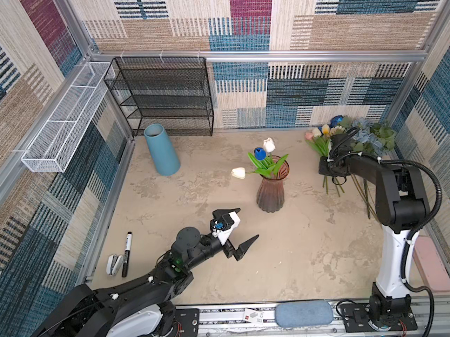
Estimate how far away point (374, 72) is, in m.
1.074
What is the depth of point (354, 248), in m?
0.887
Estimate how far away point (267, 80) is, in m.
1.091
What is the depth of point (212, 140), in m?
1.192
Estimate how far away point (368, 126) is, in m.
1.138
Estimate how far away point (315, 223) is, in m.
0.943
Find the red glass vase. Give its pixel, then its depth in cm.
(270, 198), 102.9 cm
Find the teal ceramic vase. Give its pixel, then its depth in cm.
(167, 163), 105.0 cm
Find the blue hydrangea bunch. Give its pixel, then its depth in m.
(369, 137), 1.083 m
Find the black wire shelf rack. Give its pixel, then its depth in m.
(171, 95), 1.127 m
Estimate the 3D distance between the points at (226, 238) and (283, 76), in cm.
69.4
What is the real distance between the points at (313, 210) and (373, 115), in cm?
58.2
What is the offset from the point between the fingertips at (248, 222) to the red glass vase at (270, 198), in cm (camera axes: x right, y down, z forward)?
8.4, -3.1, 25.0
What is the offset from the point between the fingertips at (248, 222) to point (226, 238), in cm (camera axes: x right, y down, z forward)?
-5.6, 1.8, -9.2
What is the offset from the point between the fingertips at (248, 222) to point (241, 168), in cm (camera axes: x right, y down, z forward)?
-2.1, -15.8, 1.1
